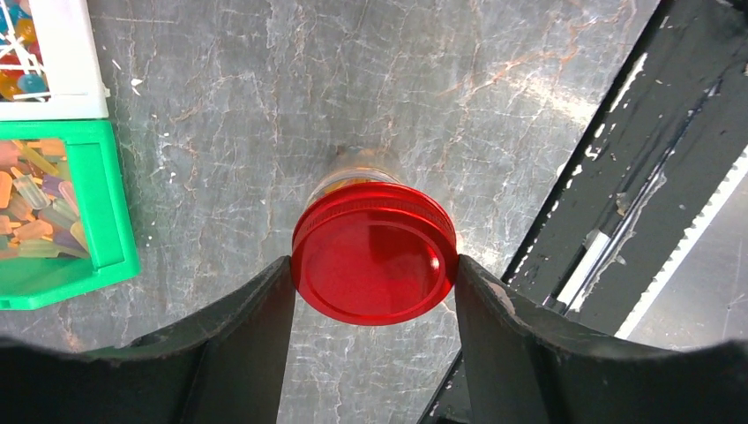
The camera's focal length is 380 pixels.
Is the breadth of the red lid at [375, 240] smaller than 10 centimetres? Yes.
